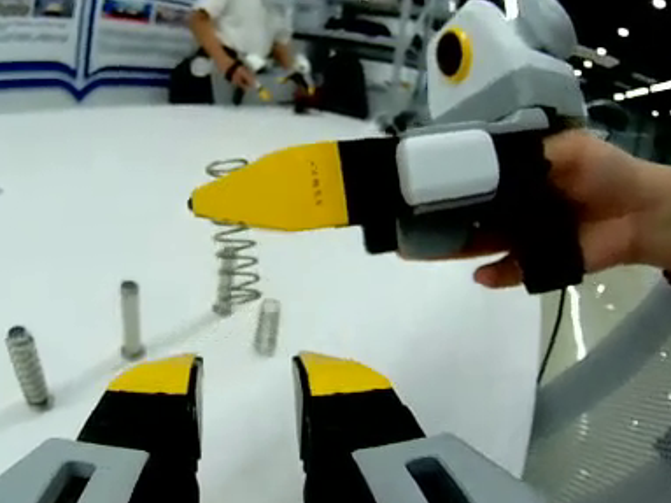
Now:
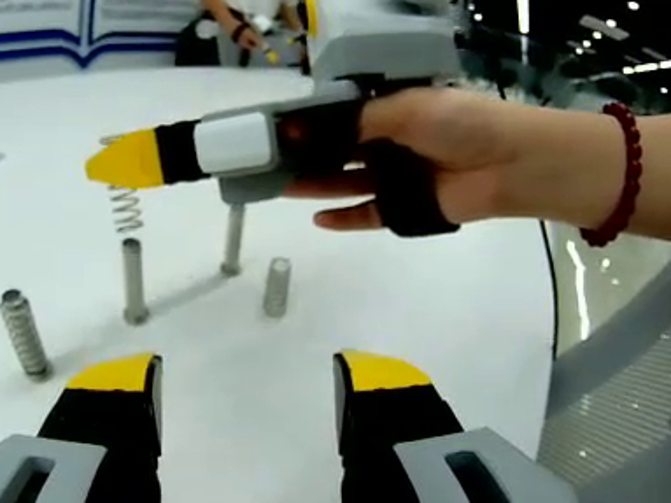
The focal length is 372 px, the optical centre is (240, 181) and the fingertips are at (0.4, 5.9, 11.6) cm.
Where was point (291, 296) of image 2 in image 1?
[280, 335]
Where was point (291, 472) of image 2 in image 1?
[274, 499]
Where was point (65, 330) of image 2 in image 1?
[65, 365]
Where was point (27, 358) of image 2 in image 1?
[30, 389]
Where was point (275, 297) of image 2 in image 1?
[266, 336]
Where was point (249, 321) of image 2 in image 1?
[240, 359]
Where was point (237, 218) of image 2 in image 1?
[227, 262]
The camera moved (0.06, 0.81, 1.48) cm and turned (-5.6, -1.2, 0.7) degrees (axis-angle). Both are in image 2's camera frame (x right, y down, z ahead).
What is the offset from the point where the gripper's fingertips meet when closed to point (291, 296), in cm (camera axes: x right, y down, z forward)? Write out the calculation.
Match in image 1: (280, 335)
Lens distortion: small
Corrected for the turn = (280, 335) rotated by (5.6, 1.2, -0.7) degrees = (288, 294)
Shift in x = 288 − 291 = -3 px, too small to triangulate
Depth ≈ 26.0 cm
Right of the camera ≈ 3.7 cm
Down from the camera ≈ 8.4 cm
From the fingertips = (right, down, depth) − fingertips = (3.7, 8.4, 26.0) − (0.4, 5.9, 11.6) = (3.3, 2.5, 14.4) cm
If I closed now, would that point be between the fingertips? no
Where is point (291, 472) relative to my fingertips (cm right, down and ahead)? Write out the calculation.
Match in image 1: (274, 499)
Lens distortion: too large to triangulate
Depth ≈ 13.4 cm
Right of the camera ≈ 2.4 cm
Down from the camera ≈ 13.7 cm
From the fingertips = (right, down, depth) − fingertips = (2.4, 13.7, 13.4) − (0.4, 5.9, 11.6) = (2.0, 7.8, 1.8) cm
If I closed now, would that point be between the fingertips? no
